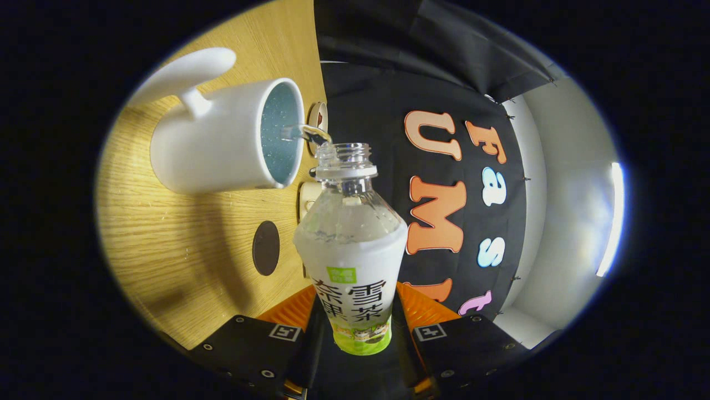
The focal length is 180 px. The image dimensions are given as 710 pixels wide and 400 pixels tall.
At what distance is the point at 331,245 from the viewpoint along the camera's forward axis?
74mm

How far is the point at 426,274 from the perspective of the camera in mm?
708

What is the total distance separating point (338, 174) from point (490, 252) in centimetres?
104.8

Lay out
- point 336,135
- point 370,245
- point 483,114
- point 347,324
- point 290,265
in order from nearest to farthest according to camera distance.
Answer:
point 370,245
point 347,324
point 290,265
point 336,135
point 483,114

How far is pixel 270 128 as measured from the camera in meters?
0.11

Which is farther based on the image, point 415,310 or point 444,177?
point 444,177

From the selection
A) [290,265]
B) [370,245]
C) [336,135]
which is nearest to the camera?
[370,245]

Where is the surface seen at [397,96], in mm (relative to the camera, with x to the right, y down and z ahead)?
(191, -648, 756)

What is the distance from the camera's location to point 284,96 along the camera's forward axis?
85 mm

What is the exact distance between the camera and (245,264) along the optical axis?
194 millimetres

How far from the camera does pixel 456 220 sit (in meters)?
0.74

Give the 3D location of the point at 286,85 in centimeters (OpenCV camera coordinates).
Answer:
(-4.0, -7.6, 7.1)

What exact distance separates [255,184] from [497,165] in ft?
3.88

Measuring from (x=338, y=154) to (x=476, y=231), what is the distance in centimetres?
91.1

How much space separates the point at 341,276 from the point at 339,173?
55 mm

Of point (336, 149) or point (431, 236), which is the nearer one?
point (336, 149)

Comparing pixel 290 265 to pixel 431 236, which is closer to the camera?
pixel 290 265

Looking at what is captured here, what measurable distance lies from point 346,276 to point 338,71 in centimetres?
109.5

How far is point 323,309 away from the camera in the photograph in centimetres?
10.7

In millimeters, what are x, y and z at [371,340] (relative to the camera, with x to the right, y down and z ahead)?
(10, 129, 112)

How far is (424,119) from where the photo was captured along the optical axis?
0.77 metres

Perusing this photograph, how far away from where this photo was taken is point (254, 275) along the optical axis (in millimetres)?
212

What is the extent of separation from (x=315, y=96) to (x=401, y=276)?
81.2cm
